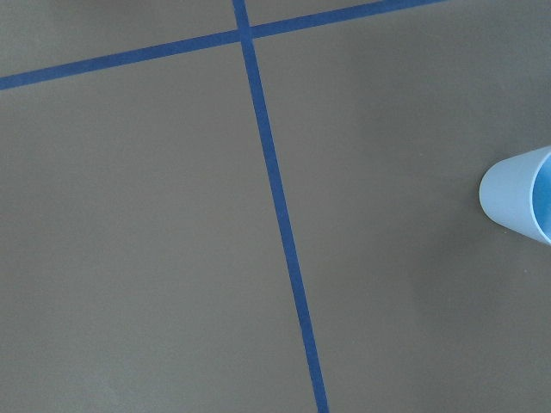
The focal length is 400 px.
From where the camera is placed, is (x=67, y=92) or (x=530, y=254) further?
(x=530, y=254)

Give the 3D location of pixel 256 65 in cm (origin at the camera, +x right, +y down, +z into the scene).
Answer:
(-1.6, -11.8, 32.9)

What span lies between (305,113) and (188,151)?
0.333 feet

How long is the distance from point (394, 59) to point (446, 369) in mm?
271

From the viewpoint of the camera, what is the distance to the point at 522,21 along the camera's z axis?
0.334 m

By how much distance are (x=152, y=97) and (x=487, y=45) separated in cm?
28.2

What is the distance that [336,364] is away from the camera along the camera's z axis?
34.7cm

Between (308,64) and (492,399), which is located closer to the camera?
(308,64)

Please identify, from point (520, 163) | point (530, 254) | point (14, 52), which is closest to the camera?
point (520, 163)

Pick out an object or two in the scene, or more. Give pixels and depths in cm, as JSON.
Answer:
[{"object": "upright light blue cup", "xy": [520, 202], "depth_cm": 27.4}]

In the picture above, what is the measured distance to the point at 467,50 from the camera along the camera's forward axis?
0.334 metres

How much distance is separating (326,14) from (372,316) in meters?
0.257

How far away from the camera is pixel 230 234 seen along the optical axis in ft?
1.106

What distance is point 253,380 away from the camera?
346 mm

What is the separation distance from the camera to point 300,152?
335mm

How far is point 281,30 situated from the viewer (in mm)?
328

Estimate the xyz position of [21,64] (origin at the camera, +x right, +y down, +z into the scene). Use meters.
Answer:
(-0.207, -0.117, 0.323)

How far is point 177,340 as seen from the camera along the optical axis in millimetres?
341
